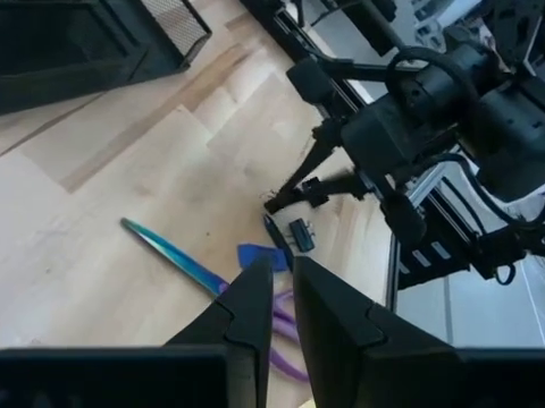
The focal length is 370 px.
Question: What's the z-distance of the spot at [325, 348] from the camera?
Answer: Roughly 3.0 in

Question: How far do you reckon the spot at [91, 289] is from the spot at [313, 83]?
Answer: Roughly 9.2 in

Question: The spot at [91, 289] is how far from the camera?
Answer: Roughly 8.5 in

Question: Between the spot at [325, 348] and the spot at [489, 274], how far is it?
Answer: Roughly 29.7 in

